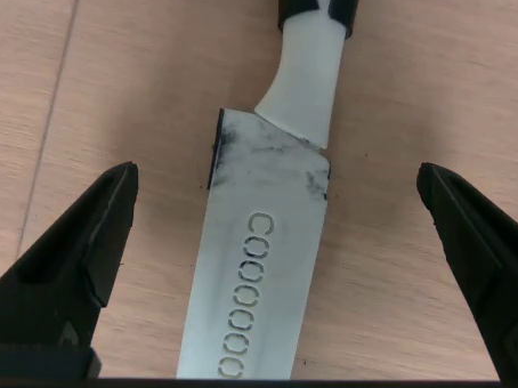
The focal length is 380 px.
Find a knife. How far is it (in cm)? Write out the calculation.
Location: (270, 169)
Edges: (211, 168), (326, 187)
Apparent span = √((326 - 211)² + (187 - 168)²) = 117 px
Actual span ≈ 4.4 cm
Depth = focal length · actual span / apparent span = 380 · 4.4 / 117 = 14.3 cm
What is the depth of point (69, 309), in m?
0.084
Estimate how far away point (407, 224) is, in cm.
16.0
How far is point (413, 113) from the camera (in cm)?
16.3
